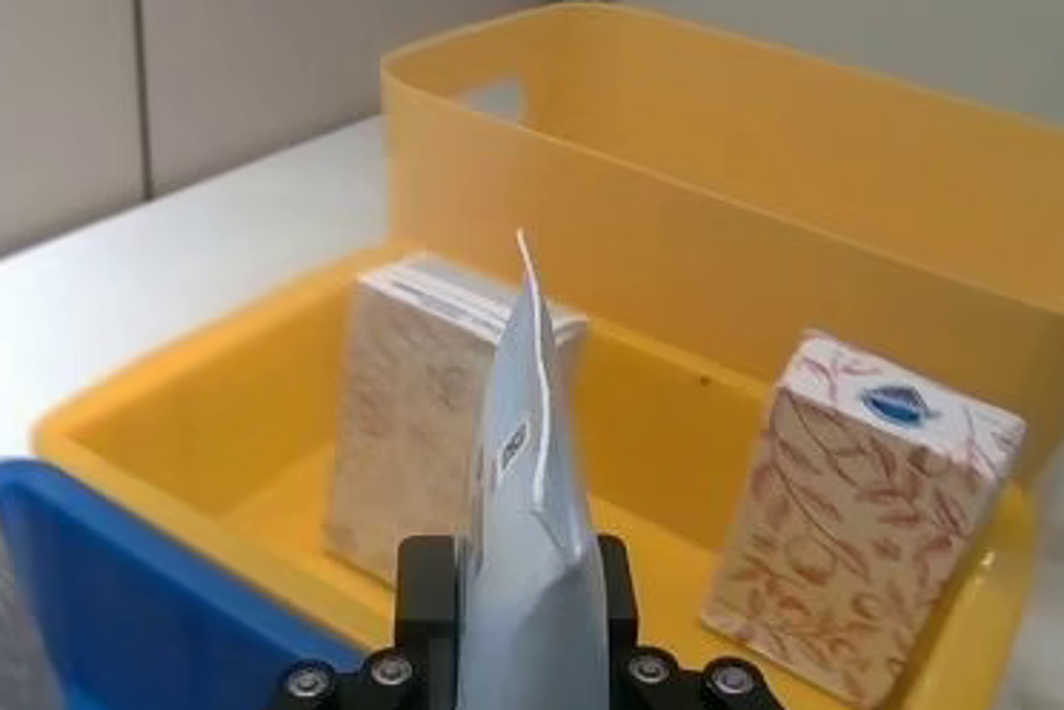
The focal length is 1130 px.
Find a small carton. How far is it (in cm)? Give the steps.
Location: (882, 468)
Opposite edges: (749, 467), (954, 569)
Size in the image = sqrt((954 - 749)**2 + (569 - 467)**2) = 229 px
True size ~ 6.2 cm
Depth = focal length * true size / size in the image = 1130 * 6.2 / 229 = 30.6 cm
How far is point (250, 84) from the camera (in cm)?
65.1
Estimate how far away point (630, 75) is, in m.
0.579
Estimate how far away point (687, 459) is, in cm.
39.4
